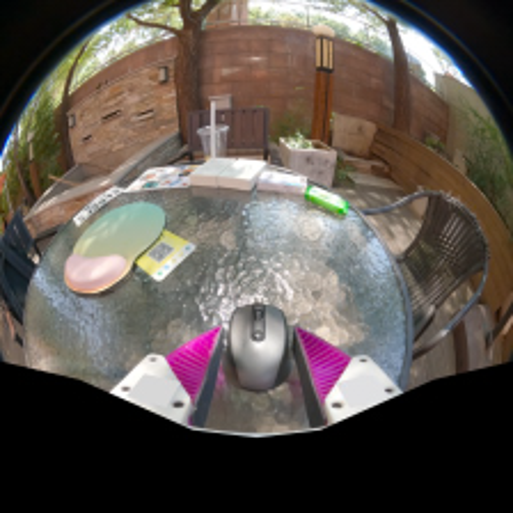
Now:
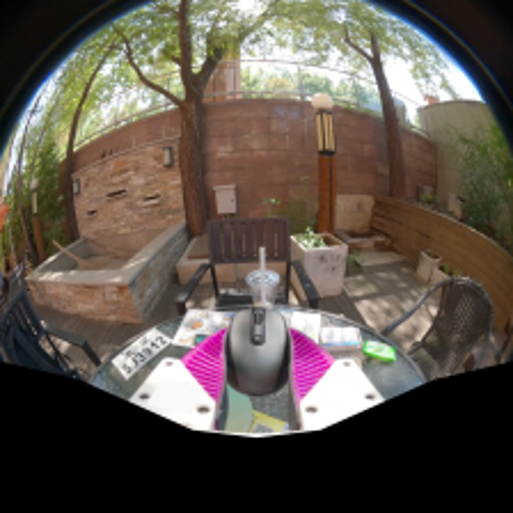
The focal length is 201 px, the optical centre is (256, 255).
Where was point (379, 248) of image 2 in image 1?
[375, 172]
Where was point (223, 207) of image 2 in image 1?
hidden
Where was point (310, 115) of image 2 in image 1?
[313, 41]
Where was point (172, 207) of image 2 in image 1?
[166, 118]
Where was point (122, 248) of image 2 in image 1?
[116, 163]
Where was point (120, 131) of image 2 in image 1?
[116, 64]
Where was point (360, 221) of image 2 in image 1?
[360, 143]
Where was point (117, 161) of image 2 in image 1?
[113, 87]
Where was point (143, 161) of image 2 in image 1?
[138, 82]
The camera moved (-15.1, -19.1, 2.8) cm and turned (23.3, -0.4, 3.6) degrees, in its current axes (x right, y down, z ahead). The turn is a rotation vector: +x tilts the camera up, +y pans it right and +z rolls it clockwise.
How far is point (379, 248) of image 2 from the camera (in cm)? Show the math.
In image 1: (375, 172)
Lens distortion: too large to triangulate
Depth by eye ≈ 283.5 cm
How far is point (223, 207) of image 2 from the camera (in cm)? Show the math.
In image 1: hidden, so can't triangulate
Depth by eye ≈ 306.8 cm
